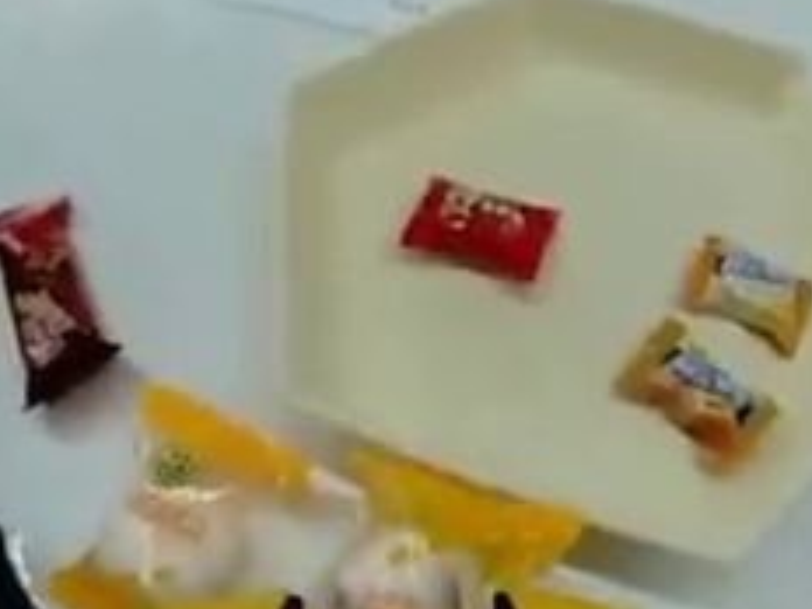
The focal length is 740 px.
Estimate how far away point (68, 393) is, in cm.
21.2
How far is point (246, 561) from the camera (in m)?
0.177
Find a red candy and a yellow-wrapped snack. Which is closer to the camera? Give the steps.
Red candy: at (491, 232), depth ≈ 22.5 cm
Yellow-wrapped snack: at (169, 540), depth ≈ 16.6 cm
Comparison: 16.6 < 22.5
Closer: yellow-wrapped snack
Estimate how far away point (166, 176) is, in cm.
26.9
